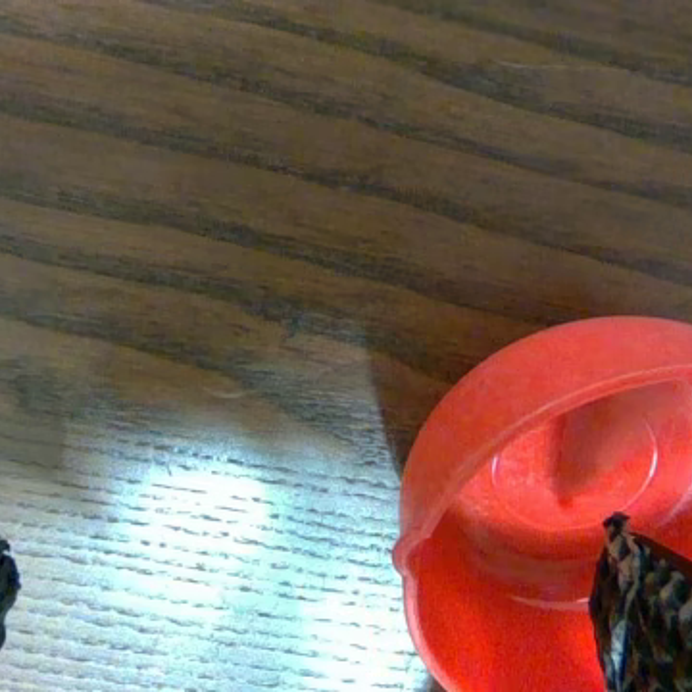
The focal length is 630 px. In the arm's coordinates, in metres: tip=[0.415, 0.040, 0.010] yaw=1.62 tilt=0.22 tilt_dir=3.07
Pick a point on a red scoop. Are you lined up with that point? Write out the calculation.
Red scoop: pixel (625, 416)
Spot straight below the gripper: (300, 505)
Gap right in the image: about 0.054 m
Gap up in the image: about 0.020 m
Image right, in the arm's axes = (cos(yaw), sin(yaw)) = (cos(1.62), sin(1.62)) = (-0.049, 0.999)
Image up, in the arm's axes = (-sin(yaw), cos(yaw)) = (-0.999, -0.049)
Move = gap right * image right + gap up * image up = 0.054 * (-0.049, 0.999) + 0.020 * (-0.999, -0.049) = (-0.023, 0.053) m
Goal = tip + move = (0.415, 0.040) + (-0.023, 0.053) = (0.392, 0.093) m
Distance to move = sqrt((-0.023)^2 + 0.053^2) = 0.058 m
Lined up (within 0.02 m)? 0.058 >= 0.02, so no
